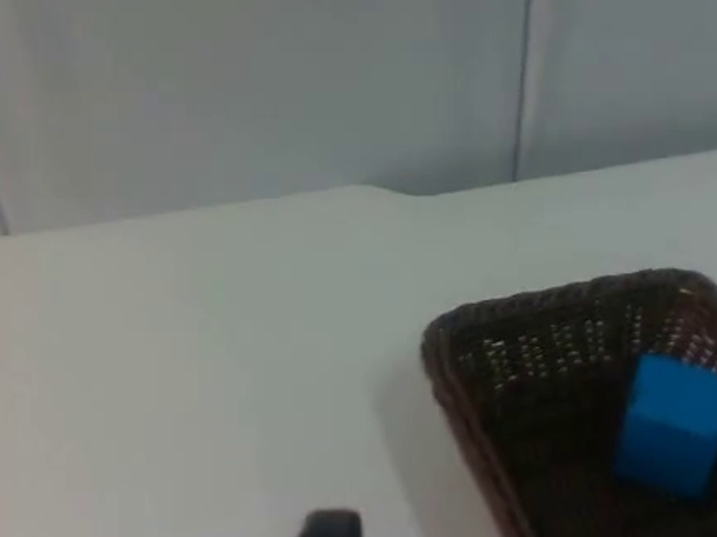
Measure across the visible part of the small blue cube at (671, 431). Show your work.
True span ≈ 6.7 cm
Edges: (656, 485), (691, 366)
Span in the image = sqrt((691 - 656)^2 + (485 - 366)^2) = 124 px
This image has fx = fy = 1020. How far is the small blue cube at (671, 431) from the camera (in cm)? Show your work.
Depth = focal length * true span / span in the image = 1020 * 6.7 / 124 = 55.1 cm
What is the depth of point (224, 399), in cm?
62.0
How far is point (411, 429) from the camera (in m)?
0.606
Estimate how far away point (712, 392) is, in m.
0.543
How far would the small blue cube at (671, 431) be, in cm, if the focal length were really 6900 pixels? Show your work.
Depth = focal length * true span / span in the image = 6900 * 6.7 / 124 = 372.8 cm
